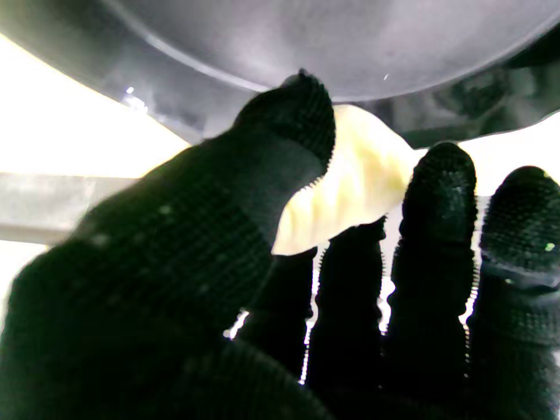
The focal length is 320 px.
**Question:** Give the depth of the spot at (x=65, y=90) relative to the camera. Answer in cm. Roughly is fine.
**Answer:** 22

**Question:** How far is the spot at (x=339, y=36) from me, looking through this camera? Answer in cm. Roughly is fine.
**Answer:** 14

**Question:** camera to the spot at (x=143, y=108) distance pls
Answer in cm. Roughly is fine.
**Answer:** 16

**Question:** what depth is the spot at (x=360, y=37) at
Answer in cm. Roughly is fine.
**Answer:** 14

